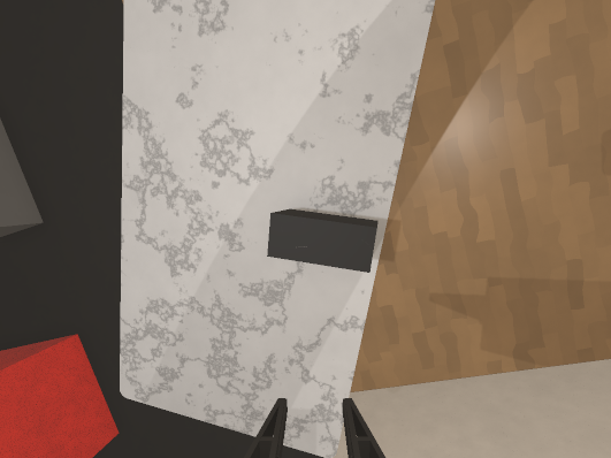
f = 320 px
Depth aside, aligning with the block seen at 322,239 needs a move of 0.3 inches to the right and 2.3 inches up.
Only counting the approach direction, the block seen at 322,239 is forward of the fingertip plane by 7.4 inches.
The lateral offset of pixel 284,321 from the gripper fingertips is 1.6 inches to the left.
Laterally, pixel 245,238 lies away from the gripper tips by 3.6 inches to the left.
The lateral move that lines the hand up with pixel 304,31 is 0.5 inches to the left.
